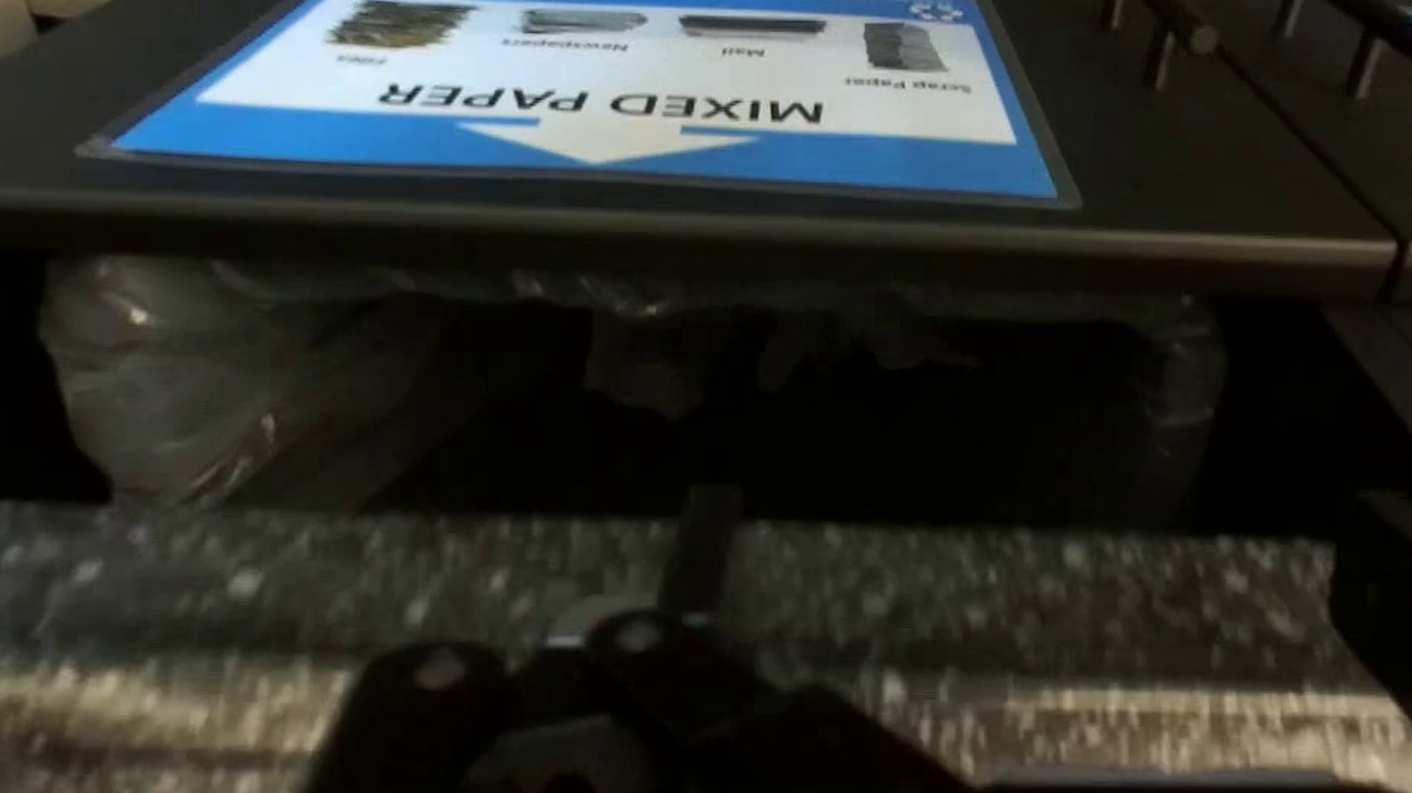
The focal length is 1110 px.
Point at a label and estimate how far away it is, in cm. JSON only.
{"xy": [676, 79], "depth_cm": 40.4}
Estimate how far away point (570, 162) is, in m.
0.338
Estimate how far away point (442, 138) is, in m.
0.349
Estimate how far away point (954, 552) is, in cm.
18.6
